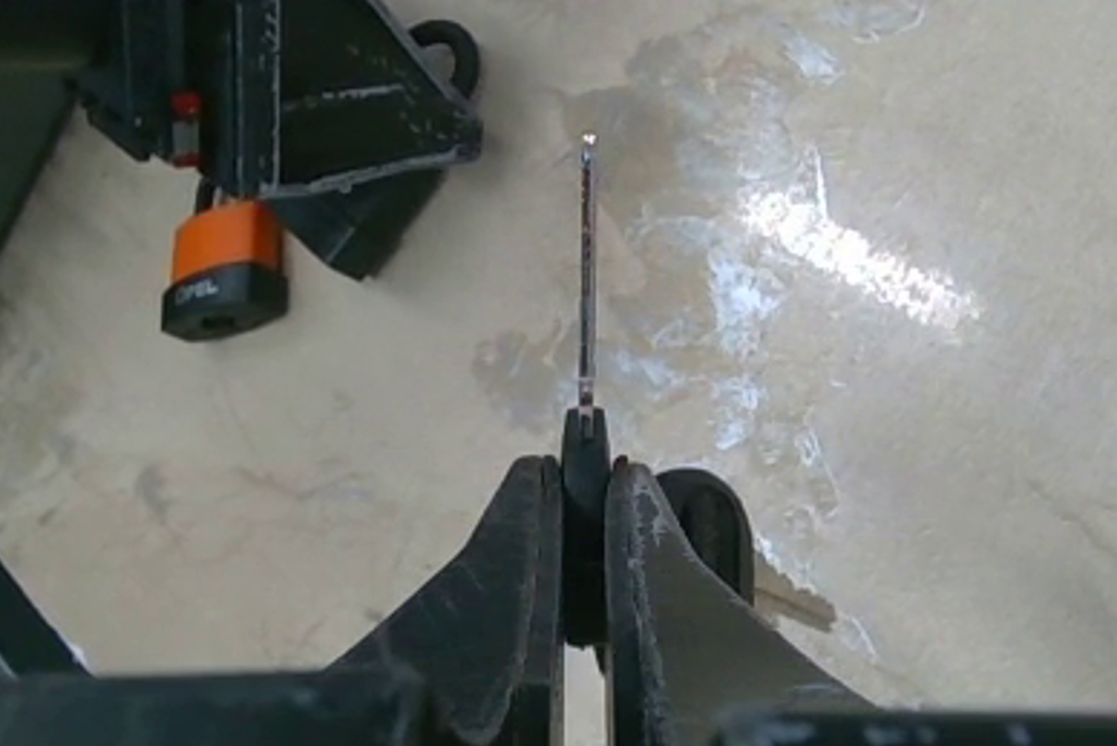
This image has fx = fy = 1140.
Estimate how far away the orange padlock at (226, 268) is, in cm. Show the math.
Physical size ≈ 4.3 cm
Opposite edges: (174, 257), (287, 282)
Apparent size = √((287 − 174)² + (282 − 257)²) = 116 px
Depth = focal length × physical size ÷ apparent size = 1140 × 4.3 ÷ 116 = 42.3 cm
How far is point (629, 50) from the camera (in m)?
0.357
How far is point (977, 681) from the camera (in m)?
0.269
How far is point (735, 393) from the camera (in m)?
0.315
